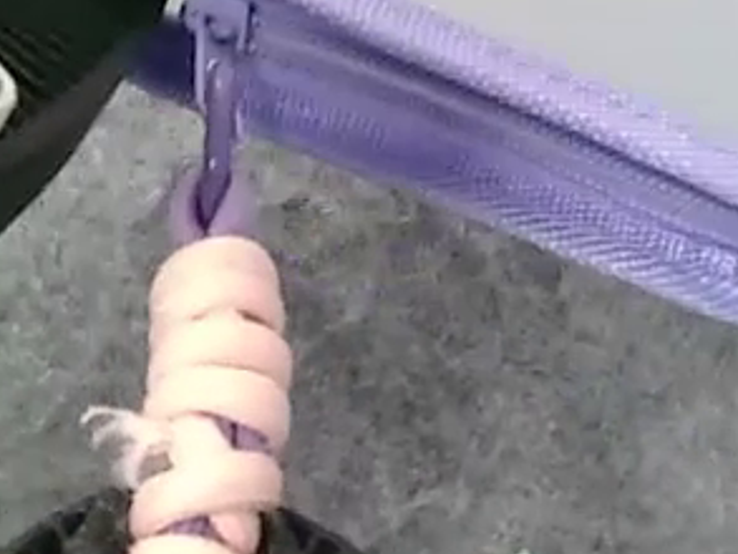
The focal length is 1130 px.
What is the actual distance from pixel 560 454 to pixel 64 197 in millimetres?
132

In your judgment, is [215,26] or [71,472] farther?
[71,472]

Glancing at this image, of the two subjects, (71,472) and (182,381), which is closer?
(182,381)

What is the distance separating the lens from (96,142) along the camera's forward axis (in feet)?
0.912

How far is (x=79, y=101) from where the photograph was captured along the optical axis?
14.0 cm

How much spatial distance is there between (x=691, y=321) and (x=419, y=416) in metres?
0.069

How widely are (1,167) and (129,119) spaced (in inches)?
6.31

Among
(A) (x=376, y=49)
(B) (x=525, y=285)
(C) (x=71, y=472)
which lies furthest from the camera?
(B) (x=525, y=285)

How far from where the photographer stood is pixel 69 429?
0.825ft

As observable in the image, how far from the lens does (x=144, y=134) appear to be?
28.0 centimetres

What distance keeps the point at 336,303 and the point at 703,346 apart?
0.283 ft

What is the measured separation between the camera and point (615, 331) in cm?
27.2

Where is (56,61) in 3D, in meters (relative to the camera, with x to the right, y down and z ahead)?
(-0.038, -0.027, 0.139)

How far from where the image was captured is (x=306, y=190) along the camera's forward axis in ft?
0.913

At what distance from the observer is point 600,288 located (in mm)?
276

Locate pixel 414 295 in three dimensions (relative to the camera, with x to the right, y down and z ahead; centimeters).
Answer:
(1.1, 0.5, 27.1)

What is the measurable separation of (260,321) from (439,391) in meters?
0.146

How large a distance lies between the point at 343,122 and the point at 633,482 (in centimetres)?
12.5

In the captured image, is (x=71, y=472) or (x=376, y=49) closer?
(x=376, y=49)

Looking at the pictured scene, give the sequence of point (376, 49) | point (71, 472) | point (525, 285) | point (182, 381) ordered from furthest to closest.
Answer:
point (525, 285) → point (71, 472) → point (376, 49) → point (182, 381)

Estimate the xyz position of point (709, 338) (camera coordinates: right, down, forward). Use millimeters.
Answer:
(79, 15, 274)

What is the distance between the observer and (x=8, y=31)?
0.138 meters

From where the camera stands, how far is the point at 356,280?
271 millimetres
